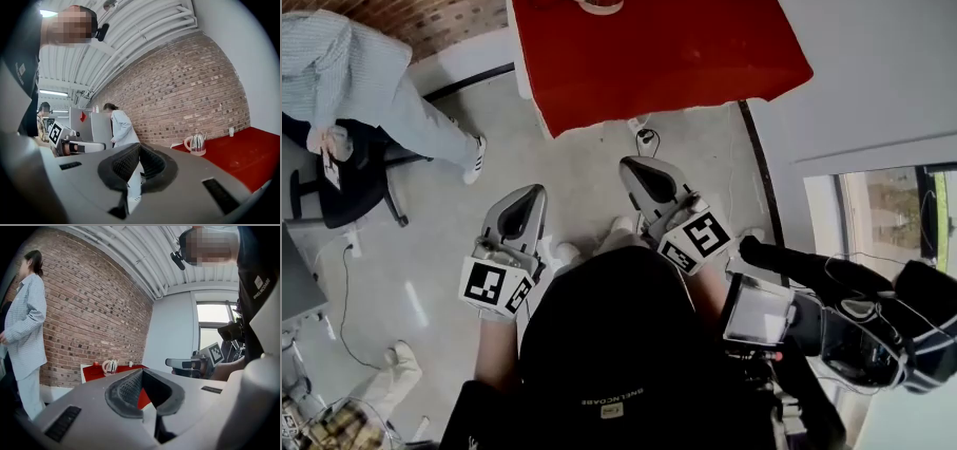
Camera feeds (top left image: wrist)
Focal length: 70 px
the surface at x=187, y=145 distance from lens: 0.520 m.
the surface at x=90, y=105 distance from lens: 2.993 m.
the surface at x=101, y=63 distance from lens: 1.486 m.
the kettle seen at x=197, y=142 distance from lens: 0.456 m.
